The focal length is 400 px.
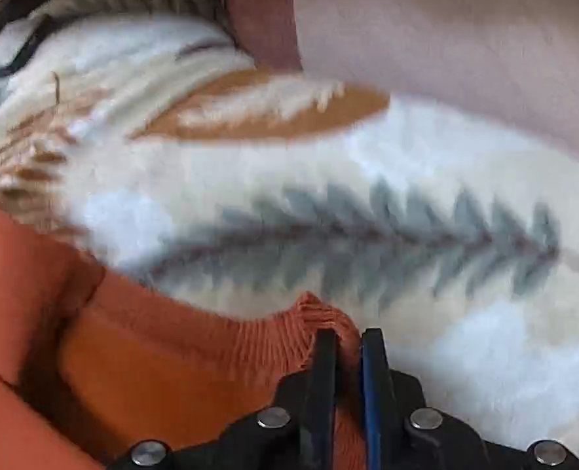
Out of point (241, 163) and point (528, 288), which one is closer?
point (528, 288)

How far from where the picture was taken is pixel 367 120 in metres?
0.233

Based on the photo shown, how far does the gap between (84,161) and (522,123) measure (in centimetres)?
29.3

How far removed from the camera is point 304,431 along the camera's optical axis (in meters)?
0.077

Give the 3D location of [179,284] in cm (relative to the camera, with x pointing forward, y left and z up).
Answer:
(18.2, 5.2, -2.3)

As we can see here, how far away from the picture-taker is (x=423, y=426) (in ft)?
0.237

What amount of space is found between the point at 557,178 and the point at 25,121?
1.258ft

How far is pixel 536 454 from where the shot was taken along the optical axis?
0.058 m

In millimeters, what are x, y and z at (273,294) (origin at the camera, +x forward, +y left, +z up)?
(173, 7, -26)

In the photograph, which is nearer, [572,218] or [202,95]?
[572,218]

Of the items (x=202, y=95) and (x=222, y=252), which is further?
(x=202, y=95)

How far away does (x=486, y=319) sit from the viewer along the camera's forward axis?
151 mm

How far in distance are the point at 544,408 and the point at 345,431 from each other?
0.082 meters

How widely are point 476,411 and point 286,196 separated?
0.437ft

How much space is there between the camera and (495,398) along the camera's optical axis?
13.2 centimetres

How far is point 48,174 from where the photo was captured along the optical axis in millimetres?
237

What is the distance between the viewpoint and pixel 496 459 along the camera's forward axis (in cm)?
6.3

